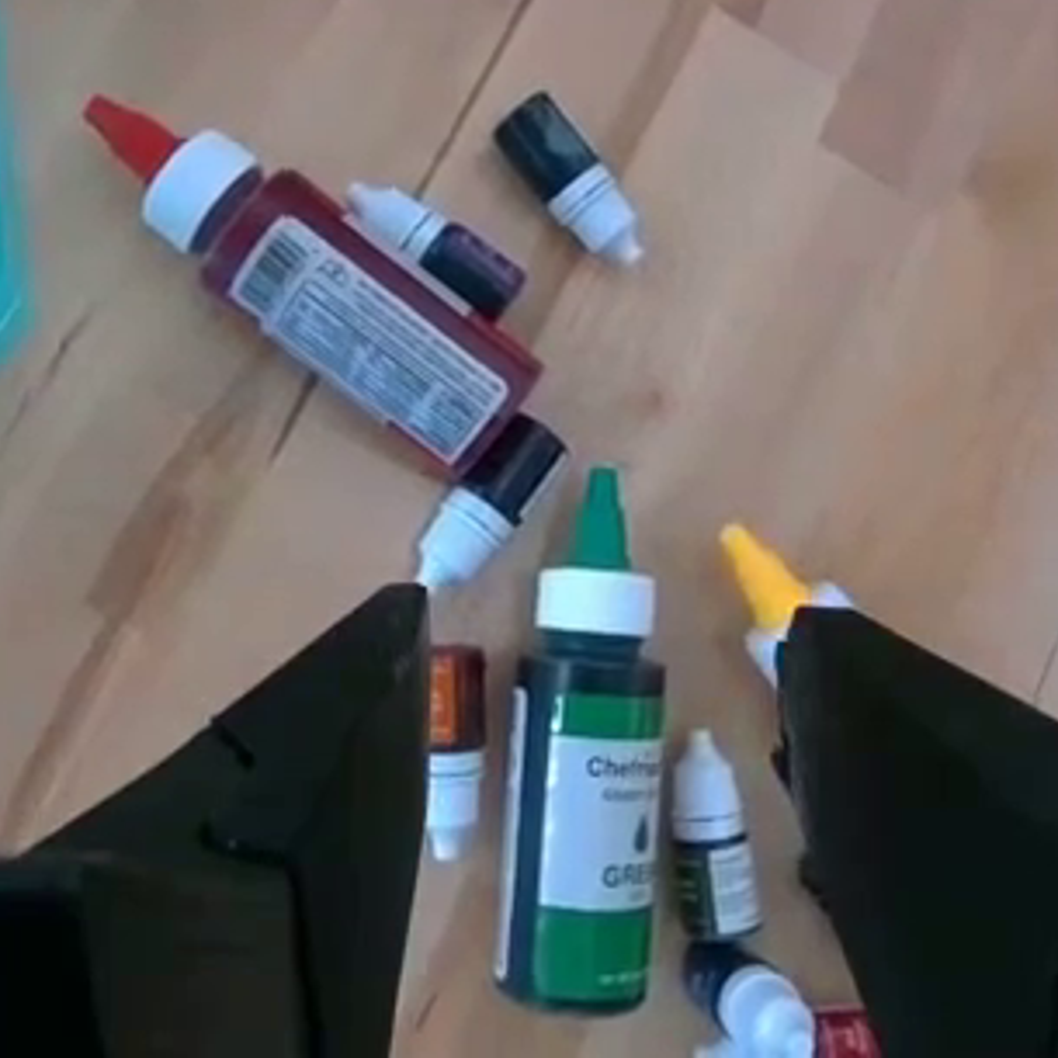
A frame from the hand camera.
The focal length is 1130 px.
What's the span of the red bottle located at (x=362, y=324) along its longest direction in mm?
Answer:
121
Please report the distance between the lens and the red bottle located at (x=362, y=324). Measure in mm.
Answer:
249
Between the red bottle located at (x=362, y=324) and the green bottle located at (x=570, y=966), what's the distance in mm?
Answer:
146
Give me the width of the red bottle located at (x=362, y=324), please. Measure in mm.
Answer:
31
